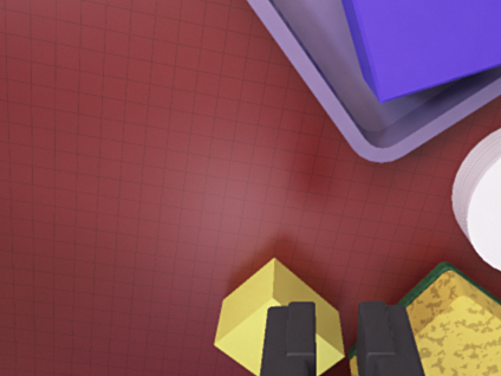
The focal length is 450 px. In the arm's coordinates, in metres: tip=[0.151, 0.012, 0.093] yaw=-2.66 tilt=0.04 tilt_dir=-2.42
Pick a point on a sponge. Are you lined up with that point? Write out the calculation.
Sponge: pixel (493, 362)
Spot straight below the gripper: (324, 238)
Gap right in the image ~ 0.076 m
Gap up in the image ~ -0.050 m
Image right, in the arm's axes = (cos(yaw), sin(yaw)) = (cos(-2.66), sin(-2.66)) = (-0.886, -0.463)
Image up, in the arm's axes = (-sin(yaw), cos(yaw)) = (0.463, -0.886)
Move = gap right * image right + gap up * image up = 0.076 * (-0.886, -0.463) + (-0.050) * (0.463, -0.886) = (-0.090, 0.009) m
Goal = tip + move = (0.151, 0.012) + (-0.090, 0.009) = (0.061, 0.021) m
Length of the move = sqrt((-0.090)**2 + 0.009**2) = 0.090 m
Lined up (within 0.02 m)? 0.090 >= 0.02, so no
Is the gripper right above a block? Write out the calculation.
Block: pixel (252, 312)
Spot straight below the gripper: (324, 238)
Gap right in the image ~ -0.032 m
Gap up in the image ~ -0.018 m
Image right, in the arm's axes = (cos(yaw), sin(yaw)) = (cos(-2.66), sin(-2.66)) = (-0.886, -0.463)
Image up, in the arm's axes = (-sin(yaw), cos(yaw)) = (0.463, -0.886)
Move = gap right * image right + gap up * image up = -0.032 * (-0.886, -0.463) + (-0.018) * (0.463, -0.886) = (0.020, 0.031) m
Goal = tip + move = (0.151, 0.012) + (0.020, 0.031) = (0.171, 0.043) m
Length of the move = sqrt(0.020**2 + 0.031**2) = 0.037 m
Lined up (within 0.02 m)? 0.037 >= 0.02, so no
